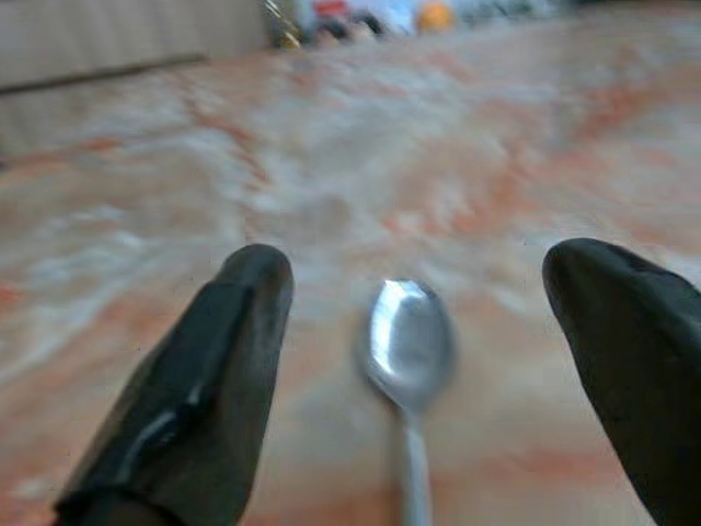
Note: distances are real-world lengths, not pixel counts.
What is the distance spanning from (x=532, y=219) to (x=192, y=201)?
253 mm

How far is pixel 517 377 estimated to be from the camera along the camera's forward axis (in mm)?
180

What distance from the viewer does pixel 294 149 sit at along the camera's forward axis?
406 millimetres

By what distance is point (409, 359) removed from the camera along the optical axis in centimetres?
18.2

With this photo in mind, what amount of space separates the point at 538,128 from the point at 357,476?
32.0 cm

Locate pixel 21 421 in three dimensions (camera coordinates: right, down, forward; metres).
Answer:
(-0.150, 0.075, 0.201)

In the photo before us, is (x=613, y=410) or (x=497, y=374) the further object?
(x=497, y=374)

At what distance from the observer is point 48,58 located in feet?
2.920

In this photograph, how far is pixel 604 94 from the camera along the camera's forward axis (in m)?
0.405

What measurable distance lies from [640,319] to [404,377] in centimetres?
11.9

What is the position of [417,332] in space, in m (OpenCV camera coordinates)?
(0.029, 0.032, 0.188)

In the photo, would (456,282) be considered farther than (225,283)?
Yes

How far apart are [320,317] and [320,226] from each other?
86 mm

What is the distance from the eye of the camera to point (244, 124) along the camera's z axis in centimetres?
48.2

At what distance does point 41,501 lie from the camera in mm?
169

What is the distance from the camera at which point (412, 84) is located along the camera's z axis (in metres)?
0.508
